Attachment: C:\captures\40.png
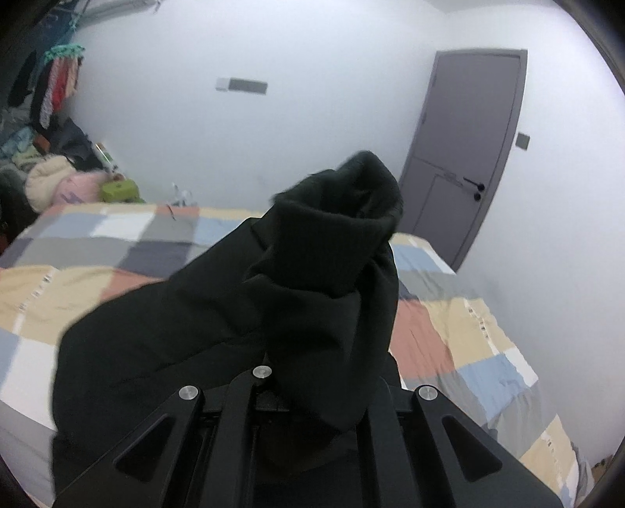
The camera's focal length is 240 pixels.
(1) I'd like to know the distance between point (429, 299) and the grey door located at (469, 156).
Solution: I'd say 1.165 metres.
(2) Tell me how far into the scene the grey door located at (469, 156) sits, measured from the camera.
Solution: Its depth is about 1.181 metres.
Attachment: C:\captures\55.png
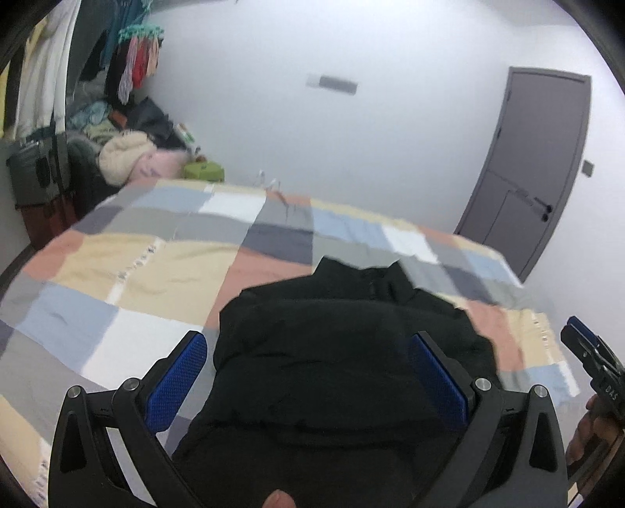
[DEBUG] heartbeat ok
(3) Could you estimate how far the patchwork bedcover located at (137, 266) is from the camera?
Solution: Its depth is about 0.442 metres.
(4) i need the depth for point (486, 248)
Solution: Close to 0.904 metres.
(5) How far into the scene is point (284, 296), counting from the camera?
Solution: Maybe 0.417 metres.
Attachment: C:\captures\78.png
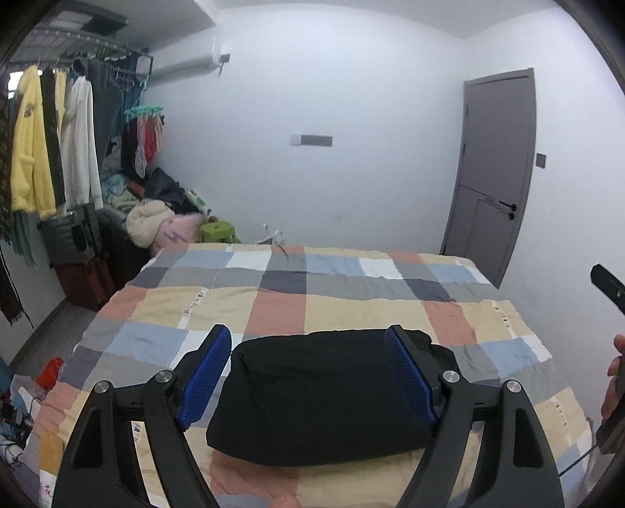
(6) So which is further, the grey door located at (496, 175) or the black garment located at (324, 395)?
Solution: The grey door is deeper.
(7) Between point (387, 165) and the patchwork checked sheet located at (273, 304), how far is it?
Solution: They're about 1.657 metres apart.
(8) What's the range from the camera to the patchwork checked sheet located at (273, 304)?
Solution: Roughly 0.837 metres from the viewpoint.
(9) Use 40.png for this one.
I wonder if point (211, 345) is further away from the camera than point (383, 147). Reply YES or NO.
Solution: NO.
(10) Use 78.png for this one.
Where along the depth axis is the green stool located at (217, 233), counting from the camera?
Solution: Close to 1.810 metres.
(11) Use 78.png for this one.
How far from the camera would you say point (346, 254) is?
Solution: It's roughly 1.198 metres from the lens.
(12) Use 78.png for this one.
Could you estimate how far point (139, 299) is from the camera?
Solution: I'd estimate 0.758 metres.
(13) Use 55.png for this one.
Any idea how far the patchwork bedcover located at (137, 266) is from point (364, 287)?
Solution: Just about 0.497 metres.
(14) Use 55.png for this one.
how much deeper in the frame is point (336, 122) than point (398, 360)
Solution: 1.222 metres, approximately.
